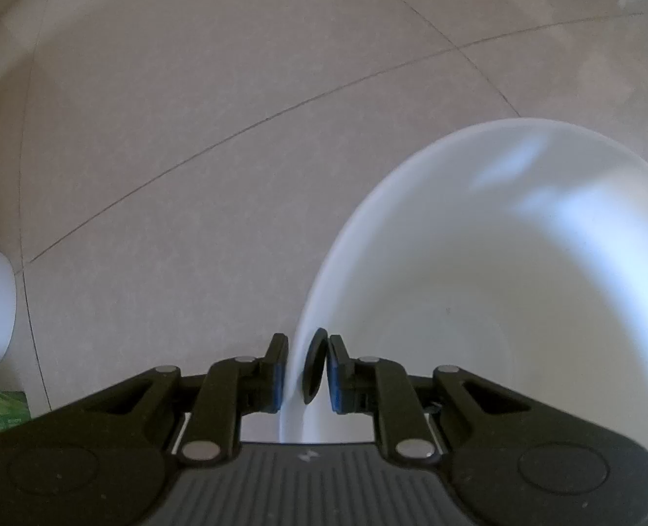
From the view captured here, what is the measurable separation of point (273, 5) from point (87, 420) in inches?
25.51

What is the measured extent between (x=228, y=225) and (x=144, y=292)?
125 millimetres

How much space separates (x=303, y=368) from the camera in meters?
0.123

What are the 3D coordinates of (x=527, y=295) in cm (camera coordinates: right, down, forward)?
(13.1, 2.1, 20.9)

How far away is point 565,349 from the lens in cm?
20.0

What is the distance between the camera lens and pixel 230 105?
0.445m

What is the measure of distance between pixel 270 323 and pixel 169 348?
117 millimetres

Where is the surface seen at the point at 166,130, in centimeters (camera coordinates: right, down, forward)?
(-21.4, -18.3, 44.4)

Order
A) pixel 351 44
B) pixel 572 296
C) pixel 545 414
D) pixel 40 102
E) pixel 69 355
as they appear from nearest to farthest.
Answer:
pixel 545 414 < pixel 572 296 < pixel 69 355 < pixel 351 44 < pixel 40 102

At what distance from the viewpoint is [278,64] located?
1.508ft

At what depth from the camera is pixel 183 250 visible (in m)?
0.393

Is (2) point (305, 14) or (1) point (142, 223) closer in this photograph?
(1) point (142, 223)

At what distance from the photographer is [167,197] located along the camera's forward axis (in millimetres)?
414

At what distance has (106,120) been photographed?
1.525ft

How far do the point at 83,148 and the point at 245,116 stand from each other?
270 mm

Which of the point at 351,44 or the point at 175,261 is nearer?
the point at 175,261

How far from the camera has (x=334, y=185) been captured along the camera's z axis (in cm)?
40.1

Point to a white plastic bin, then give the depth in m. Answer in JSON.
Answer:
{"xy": [531, 232], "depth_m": 0.185}
